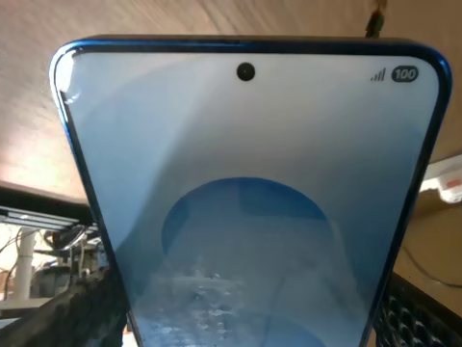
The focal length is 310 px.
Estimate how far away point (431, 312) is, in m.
0.067
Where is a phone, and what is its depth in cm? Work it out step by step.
Position in the image: (251, 140)
Edge pixels: (86, 191), (417, 193)
Span in the image = √((417 - 86)² + (193 - 191)²) = 331 px
Real span ≈ 7.7 cm
Depth = focal length · real span / span in the image = 310 · 7.7 / 331 = 7.2 cm
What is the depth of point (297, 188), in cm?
7.1
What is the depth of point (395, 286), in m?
0.084
